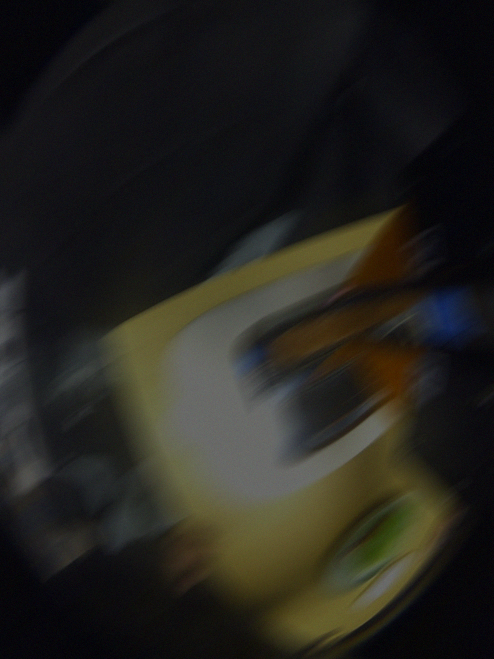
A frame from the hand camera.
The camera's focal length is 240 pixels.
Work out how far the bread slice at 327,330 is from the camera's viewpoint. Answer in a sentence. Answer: I'd estimate 122 mm.
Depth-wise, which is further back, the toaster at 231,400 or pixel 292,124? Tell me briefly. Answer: Farther: pixel 292,124
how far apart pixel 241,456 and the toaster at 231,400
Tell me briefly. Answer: Around 37 mm, point to point.
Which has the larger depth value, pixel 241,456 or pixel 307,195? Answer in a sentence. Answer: Pixel 307,195, it's more distant.
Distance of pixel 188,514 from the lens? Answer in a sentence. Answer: I'd say 263 mm.
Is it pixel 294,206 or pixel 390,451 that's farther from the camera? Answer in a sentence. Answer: Pixel 294,206 is further away.
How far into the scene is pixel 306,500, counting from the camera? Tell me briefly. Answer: 273 mm.
